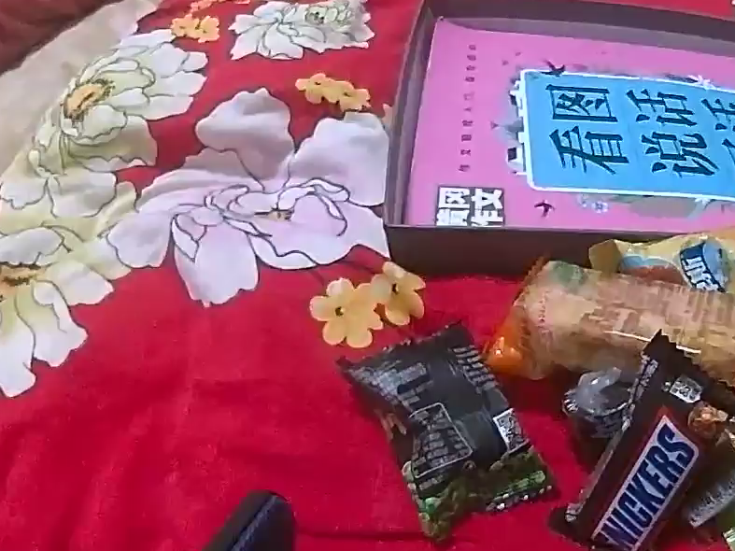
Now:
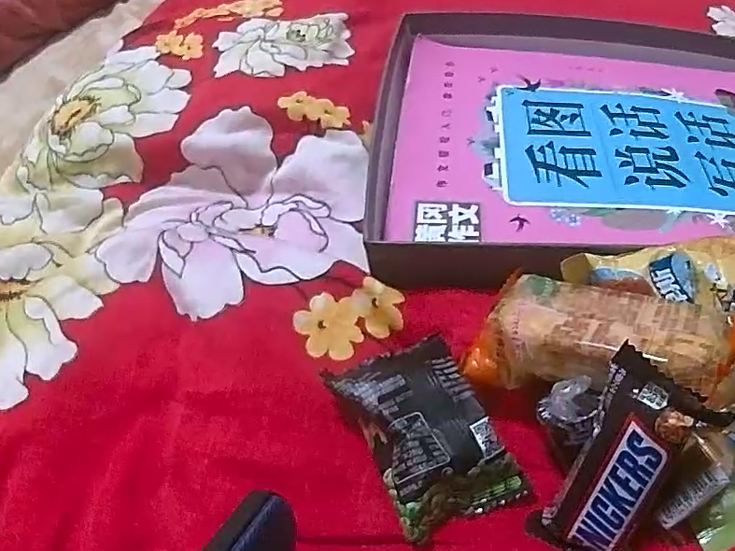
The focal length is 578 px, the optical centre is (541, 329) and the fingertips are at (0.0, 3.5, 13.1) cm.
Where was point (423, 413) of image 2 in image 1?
[444, 404]
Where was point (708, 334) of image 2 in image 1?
out of view
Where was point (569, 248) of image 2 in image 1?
[596, 235]
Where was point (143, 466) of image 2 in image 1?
[150, 457]
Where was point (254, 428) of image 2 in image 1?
[266, 417]
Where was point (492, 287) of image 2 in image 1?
[517, 274]
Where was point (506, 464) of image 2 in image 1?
[530, 458]
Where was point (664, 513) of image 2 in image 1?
[692, 511]
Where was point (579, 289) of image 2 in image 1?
[608, 277]
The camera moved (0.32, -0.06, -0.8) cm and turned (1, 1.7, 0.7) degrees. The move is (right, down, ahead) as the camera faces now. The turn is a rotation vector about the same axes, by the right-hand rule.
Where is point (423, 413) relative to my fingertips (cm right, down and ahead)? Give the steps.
Same point in image 1: (444, 404)
Lens distortion: small
With the camera's turn undone = (444, 404) rotated by (-1, -1.7, -0.7) degrees = (427, 416)
Shift in x = 427 - 423 = 4 px, too small to triangulate
Depth by eye ≈ 18.6 cm
Right of the camera = (x - centre x) × depth / focal length = (423 - 541) × 18.6 / 578 = -3.8 cm
Down from the camera = (y - centre y) × depth / focal length = (413 - 329) × 18.6 / 578 = 2.7 cm
Offset = (right, down, depth) - fingertips = (-3.8, 2.7, 18.6) - (0.0, 3.5, 13.1) = (-3.8, -0.8, 5.5) cm
Between the fingers? no
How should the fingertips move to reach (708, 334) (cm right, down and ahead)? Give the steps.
Same point in image 1: out of view, so can't triangulate
Depth by eye ≈ 18.8 cm
Right of the camera ≈ 5.6 cm
Down from the camera ≈ 0.2 cm
Offset = (right, down, depth) - fingertips = (5.6, 0.2, 18.8) - (0.0, 3.5, 13.1) = (5.6, -3.3, 5.7) cm
Between the fingers? no
